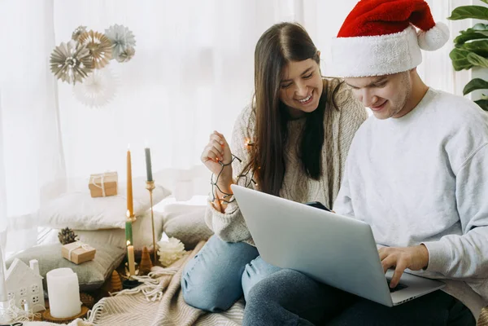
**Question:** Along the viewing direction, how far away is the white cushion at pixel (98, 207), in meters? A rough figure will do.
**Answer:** Roughly 2.71 meters.

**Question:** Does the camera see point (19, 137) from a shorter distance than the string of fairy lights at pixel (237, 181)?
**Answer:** No.

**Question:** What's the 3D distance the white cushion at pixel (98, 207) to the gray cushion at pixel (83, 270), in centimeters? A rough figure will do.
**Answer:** Roughly 28 centimeters.

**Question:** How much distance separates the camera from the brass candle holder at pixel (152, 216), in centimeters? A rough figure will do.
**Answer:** Roughly 269 centimeters.

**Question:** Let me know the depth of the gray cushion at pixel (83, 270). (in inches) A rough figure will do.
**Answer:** Roughly 98 inches.

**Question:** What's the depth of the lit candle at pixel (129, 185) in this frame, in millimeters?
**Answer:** Roughly 2507 millimeters.

